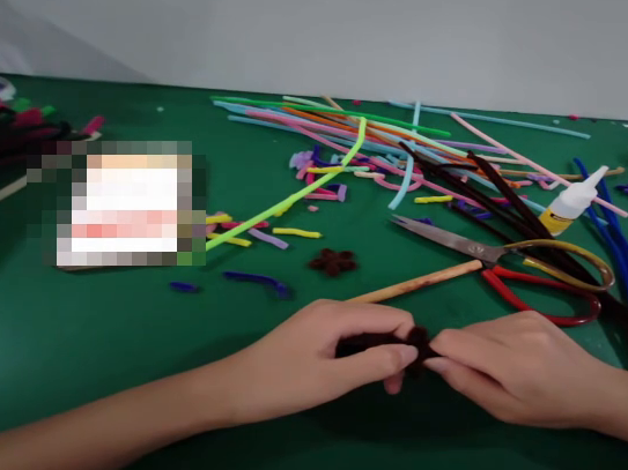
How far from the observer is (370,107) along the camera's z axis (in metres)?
0.490

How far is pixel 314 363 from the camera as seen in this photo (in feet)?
0.571

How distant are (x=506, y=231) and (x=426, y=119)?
267mm

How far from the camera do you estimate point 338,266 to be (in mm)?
289

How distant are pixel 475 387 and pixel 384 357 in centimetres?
5.3

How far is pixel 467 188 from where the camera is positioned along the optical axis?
35.1cm

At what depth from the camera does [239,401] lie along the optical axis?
0.176 m

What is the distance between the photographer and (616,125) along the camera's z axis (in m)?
0.465

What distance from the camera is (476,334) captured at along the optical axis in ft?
0.564

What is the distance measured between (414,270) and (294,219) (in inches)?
4.93

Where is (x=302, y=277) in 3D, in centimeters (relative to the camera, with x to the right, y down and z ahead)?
(-0.7, 4.3, 29.2)

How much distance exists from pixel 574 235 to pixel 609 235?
0.116 feet

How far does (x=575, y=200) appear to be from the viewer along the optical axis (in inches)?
10.21

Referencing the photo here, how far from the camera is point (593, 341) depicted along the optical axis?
22.3 centimetres

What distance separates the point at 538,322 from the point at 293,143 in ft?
1.156

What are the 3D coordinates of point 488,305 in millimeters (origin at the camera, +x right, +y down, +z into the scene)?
(134, 74, 255)

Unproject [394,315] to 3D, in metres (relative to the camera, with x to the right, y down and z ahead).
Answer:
(0.044, 0.060, 0.194)

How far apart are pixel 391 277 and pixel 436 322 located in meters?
0.061
